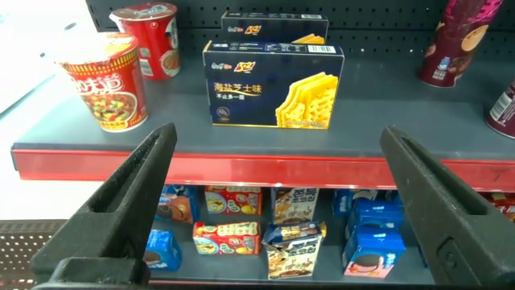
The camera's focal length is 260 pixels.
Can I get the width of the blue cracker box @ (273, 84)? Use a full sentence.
The blue cracker box @ (273, 84) measures 10.1 centimetres across.

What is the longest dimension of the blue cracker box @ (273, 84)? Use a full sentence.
Measured along its longest side, the blue cracker box @ (273, 84) is about 15.3 centimetres.

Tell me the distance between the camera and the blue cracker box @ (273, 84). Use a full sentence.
The blue cracker box @ (273, 84) is at a depth of 30.4 centimetres.

